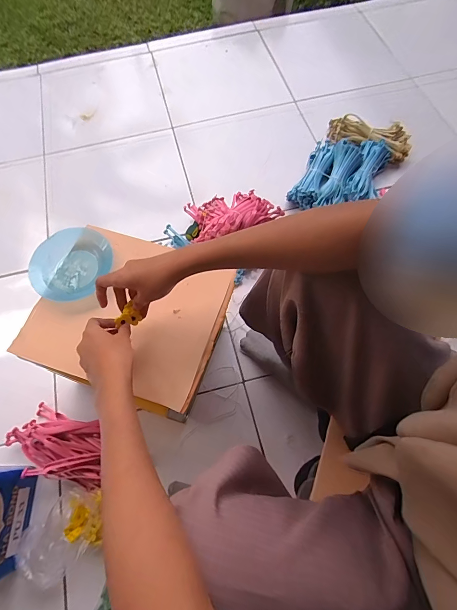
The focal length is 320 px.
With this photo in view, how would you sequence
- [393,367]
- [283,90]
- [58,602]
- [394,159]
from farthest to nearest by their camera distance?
1. [283,90]
2. [394,159]
3. [58,602]
4. [393,367]

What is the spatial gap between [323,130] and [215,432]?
929mm

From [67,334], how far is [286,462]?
1.523ft

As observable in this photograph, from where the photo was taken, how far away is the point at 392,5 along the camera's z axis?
1.130 m

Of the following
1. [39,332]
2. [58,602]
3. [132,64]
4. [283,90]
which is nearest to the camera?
[39,332]

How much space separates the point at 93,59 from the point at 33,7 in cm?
97.5

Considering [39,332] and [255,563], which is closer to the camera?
[255,563]

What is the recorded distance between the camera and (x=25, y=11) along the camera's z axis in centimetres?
153.1

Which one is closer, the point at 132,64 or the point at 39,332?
the point at 39,332

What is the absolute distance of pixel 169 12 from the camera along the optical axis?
1.572 meters

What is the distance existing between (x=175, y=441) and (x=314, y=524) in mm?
387

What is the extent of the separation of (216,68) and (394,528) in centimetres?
133.2

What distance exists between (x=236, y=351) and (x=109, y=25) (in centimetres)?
177.9

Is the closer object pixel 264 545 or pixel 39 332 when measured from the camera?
pixel 264 545

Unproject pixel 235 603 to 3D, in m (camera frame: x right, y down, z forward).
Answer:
(0.005, 0.214, 0.236)

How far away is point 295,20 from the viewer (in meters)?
1.097

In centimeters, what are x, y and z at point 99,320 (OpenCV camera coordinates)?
(-17.1, 2.1, 42.0)

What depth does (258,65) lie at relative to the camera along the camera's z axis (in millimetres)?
1123

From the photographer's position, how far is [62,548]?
21.82 inches

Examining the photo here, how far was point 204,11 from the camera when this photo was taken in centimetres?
155.9

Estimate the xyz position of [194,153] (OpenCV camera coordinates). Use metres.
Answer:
(-0.116, -0.515, 1.089)

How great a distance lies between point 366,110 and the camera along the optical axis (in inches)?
42.31

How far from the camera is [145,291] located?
387 millimetres
